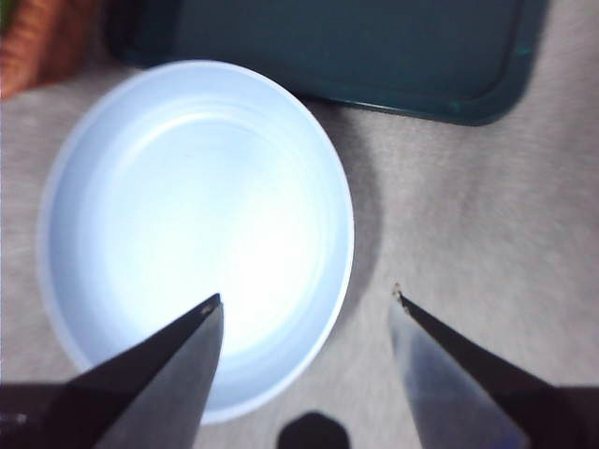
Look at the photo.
Operator: Please report the distance between the lens and the surface at (196, 223).
(A) 26.3 cm
(B) 6.7 cm
(C) 13.3 cm
Robot: (A) 26.3 cm
Operator: Please report the distance between the lens and the surface at (186, 294).
(A) 119.7 cm
(B) 55.9 cm
(C) 26.1 cm
(D) 12.2 cm
Robot: (C) 26.1 cm
Operator: Please report the distance between the lens and the surface at (173, 100).
(A) 25.9 cm
(B) 12.7 cm
(C) 6.3 cm
(D) 3.1 cm
Robot: (A) 25.9 cm
